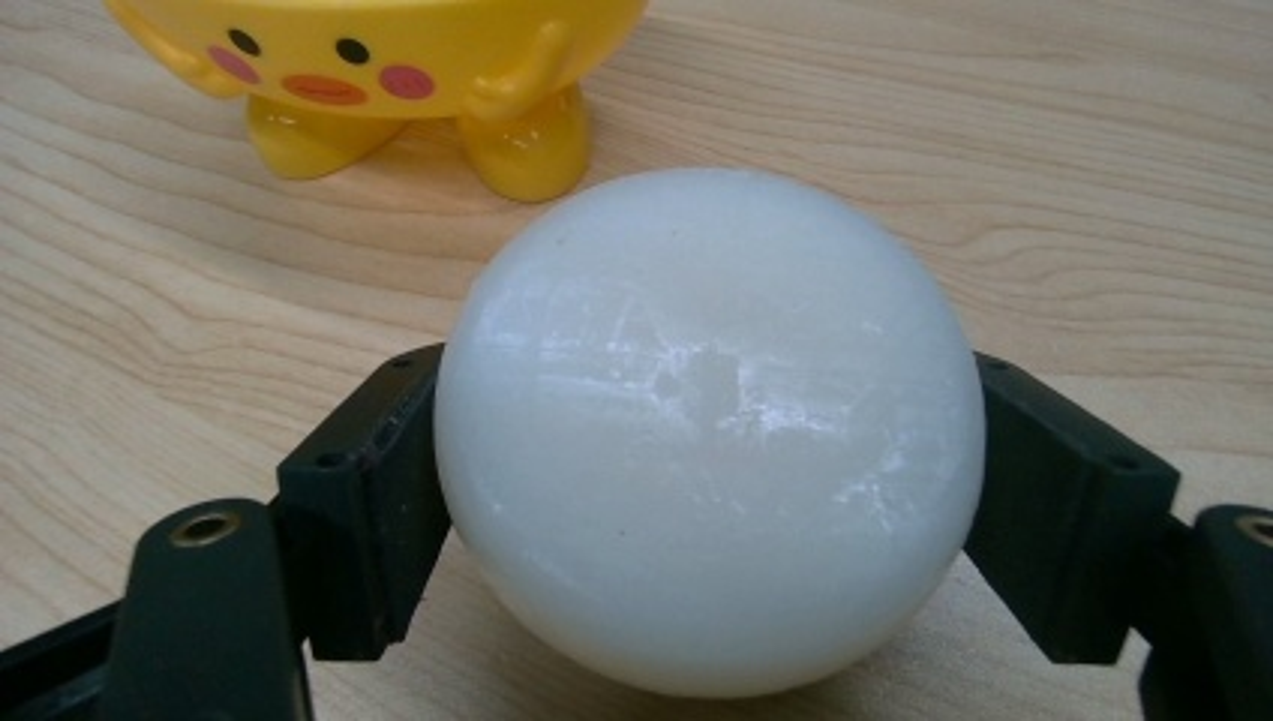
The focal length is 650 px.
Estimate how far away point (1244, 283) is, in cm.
14.3
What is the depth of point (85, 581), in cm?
11.9
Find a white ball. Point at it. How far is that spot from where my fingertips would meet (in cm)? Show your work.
Where the fingertips would meet: at (686, 410), depth ≈ 11.2 cm
White ball: at (713, 422), depth ≈ 6.7 cm
Ahead = object depth - fingertip depth = 6.7 - 11.2 = -4.5 cm
Right of the fingertips ≈ -0.1 cm
Down from the fingertips ≈ -0.2 cm
Distance = √(ahead² + right² + down²) = √((-4.5)² + (-0.1)² + (-0.2)²) = 4.5 cm
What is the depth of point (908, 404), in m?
0.069
